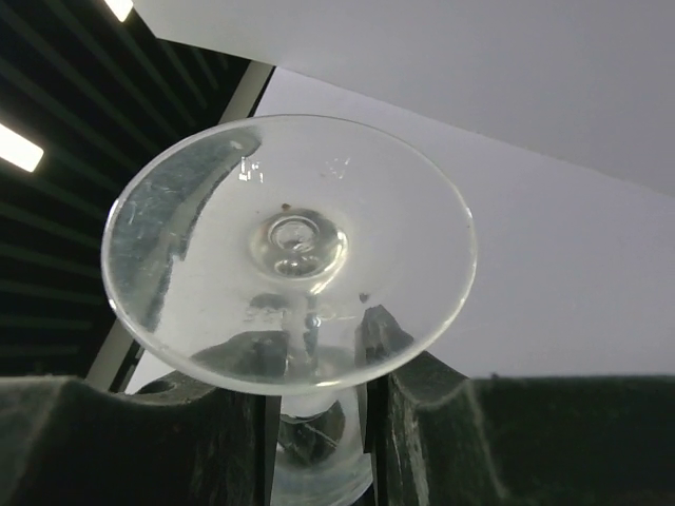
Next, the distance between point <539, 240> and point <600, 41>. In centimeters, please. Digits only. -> 33
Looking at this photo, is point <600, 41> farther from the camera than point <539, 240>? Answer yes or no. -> no
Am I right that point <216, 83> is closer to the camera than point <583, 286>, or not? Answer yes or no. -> no
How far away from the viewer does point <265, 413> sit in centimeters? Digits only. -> 9
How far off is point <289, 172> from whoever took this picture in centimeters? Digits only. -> 11
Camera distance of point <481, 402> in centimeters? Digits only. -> 3
